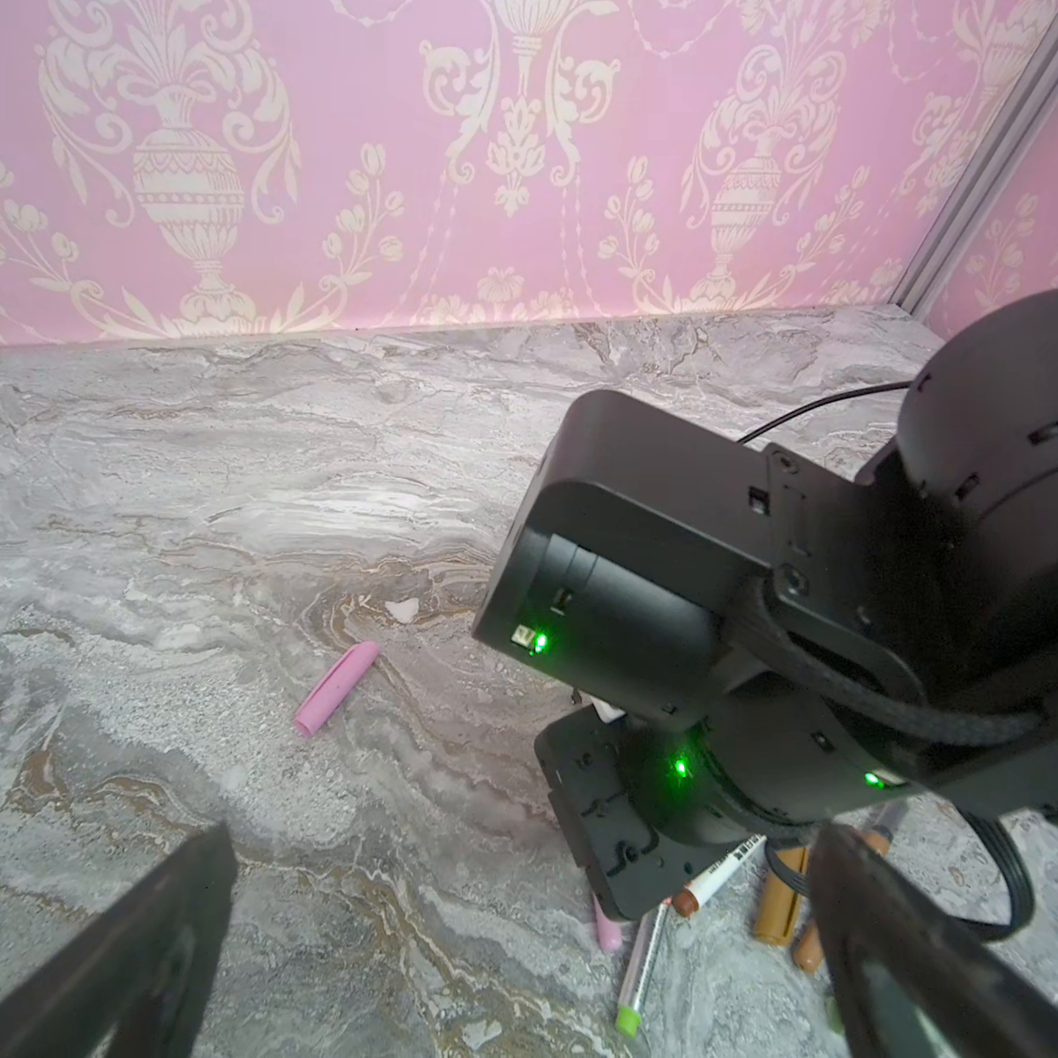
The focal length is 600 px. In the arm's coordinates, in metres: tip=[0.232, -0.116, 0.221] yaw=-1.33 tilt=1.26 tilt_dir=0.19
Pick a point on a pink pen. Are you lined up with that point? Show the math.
Pink pen: at (347, 670)
Where the gripper would land, going straight down: (441, 1044)
Error right in the image ≈ -0.065 m
Error up in the image ≈ 0.153 m
Image right, in the arm's axes = (cos(yaw), sin(yaw)) = (cos(-1.33), sin(-1.33)) = (0.238, -0.971)
Image up, in the arm's axes = (-sin(yaw), cos(yaw)) = (0.971, 0.238)
Move = error right × image right + error up × image up = -0.065 × (0.238, -0.971) + 0.153 × (0.971, 0.238) = (0.133, 0.100) m
Target = tip + move = (0.232, -0.116) + (0.133, 0.100) = (0.365, -0.016) m
Length of the move = √(0.133² + 0.100²) = 0.166 m
Lined up (within 0.02 m)? 0.166 ≥ 0.02, so no
